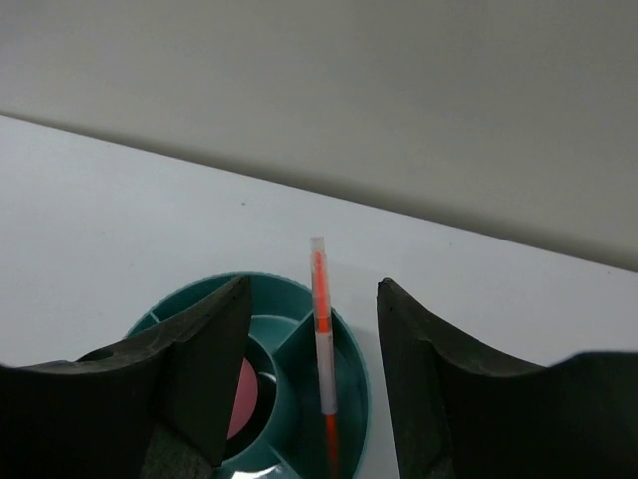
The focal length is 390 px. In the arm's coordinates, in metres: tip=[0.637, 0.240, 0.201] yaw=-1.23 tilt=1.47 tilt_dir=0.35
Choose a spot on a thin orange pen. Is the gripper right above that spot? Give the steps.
Thin orange pen: pixel (322, 294)
Spot straight below the gripper: (327, 352)
Offset right in the picture ≈ -0.003 m
Offset up in the picture ≈ 0.031 m
Picture right, in the arm's axes = (cos(yaw), sin(yaw)) = (cos(-1.23), sin(-1.23)) = (0.334, -0.942)
Picture up, in the arm's axes = (-sin(yaw), cos(yaw)) = (0.942, 0.334)
Move = offset right × picture right + offset up × picture up = -0.003 × (0.334, -0.942) + 0.031 × (0.942, 0.334) = (0.028, 0.013) m
New position = tip + move = (0.637, 0.240) + (0.028, 0.013) = (0.665, 0.253) m
Distance to move = √(0.028² + 0.013²) = 0.031 m
Lined up (within 0.02 m)? 0.031 ≥ 0.02, so no
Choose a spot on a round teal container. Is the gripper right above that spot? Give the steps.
Round teal container: pixel (291, 441)
Spot straight below the gripper: (327, 352)
Offset right in the picture ≈ -0.022 m
Offset up in the picture ≈ -0.040 m
Picture right, in the arm's axes = (cos(yaw), sin(yaw)) = (cos(-1.23), sin(-1.23)) = (0.334, -0.942)
Picture up, in the arm's axes = (-sin(yaw), cos(yaw)) = (0.942, 0.334)
Move = offset right × picture right + offset up × picture up = -0.022 × (0.334, -0.942) + (-0.040) × (0.942, 0.334) = (-0.045, 0.007) m
New position = tip + move = (0.637, 0.240) + (-0.045, 0.007) = (0.592, 0.247) m
Distance to move = √((-0.045)² + 0.007²) = 0.046 m
Lined up (within 0.02 m)? 0.046 ≥ 0.02, so no
